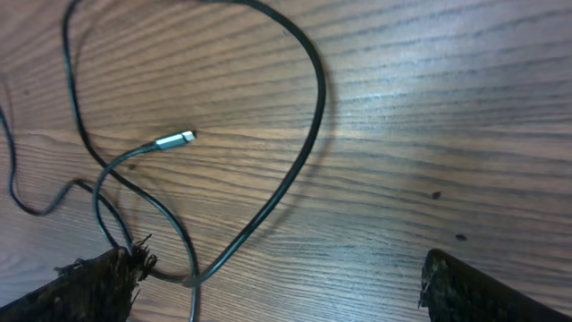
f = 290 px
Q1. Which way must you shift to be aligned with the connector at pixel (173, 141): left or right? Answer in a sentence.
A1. Relative to the end effector, the connector at pixel (173, 141) falls on the left.

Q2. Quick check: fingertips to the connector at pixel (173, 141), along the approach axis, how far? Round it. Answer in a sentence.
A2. Along where the gripper points, the separation between its tips and the connector at pixel (173, 141) is 13 cm.

